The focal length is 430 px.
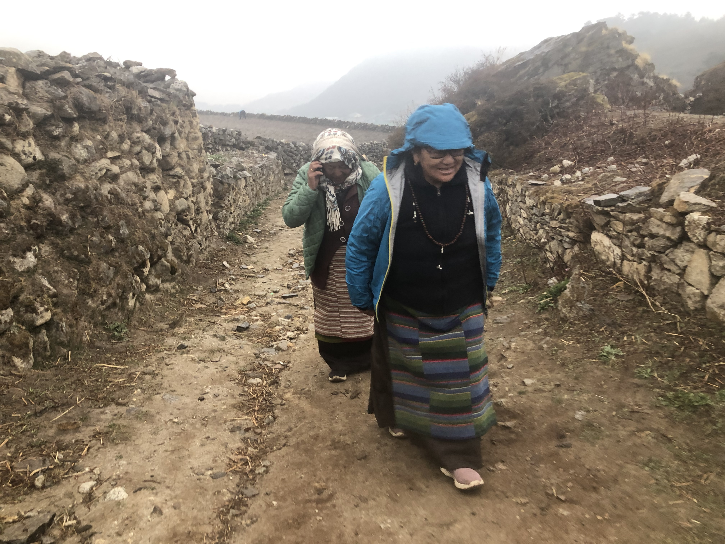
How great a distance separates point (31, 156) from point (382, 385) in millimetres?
3338

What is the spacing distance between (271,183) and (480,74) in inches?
293

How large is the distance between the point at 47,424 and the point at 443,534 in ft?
7.36

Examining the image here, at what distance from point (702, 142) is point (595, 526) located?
425cm

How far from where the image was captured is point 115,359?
130 inches

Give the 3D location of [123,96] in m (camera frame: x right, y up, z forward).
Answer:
(-2.81, 2.06, 5.06)

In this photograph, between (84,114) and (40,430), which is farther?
(84,114)

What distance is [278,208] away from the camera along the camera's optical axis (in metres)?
11.8

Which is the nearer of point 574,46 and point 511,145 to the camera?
point 511,145

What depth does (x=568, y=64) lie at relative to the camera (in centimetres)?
1127

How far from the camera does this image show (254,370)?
12.2 ft

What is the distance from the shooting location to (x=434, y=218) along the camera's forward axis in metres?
2.12

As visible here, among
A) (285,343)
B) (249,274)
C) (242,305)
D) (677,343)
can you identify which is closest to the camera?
(677,343)

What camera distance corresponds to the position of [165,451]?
2471 mm

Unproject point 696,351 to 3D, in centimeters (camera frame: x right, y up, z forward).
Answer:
(209, -50, 269)

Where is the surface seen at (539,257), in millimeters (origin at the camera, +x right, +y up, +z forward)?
(2114, 173, 5145)

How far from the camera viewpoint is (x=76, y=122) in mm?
4152

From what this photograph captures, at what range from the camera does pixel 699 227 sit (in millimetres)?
2834

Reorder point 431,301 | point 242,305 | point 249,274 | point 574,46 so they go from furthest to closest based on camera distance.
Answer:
point 574,46
point 249,274
point 242,305
point 431,301

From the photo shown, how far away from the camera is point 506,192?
21.7 feet

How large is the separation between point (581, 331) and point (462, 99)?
1008cm

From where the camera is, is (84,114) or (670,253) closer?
(670,253)

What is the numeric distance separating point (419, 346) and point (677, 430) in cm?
148
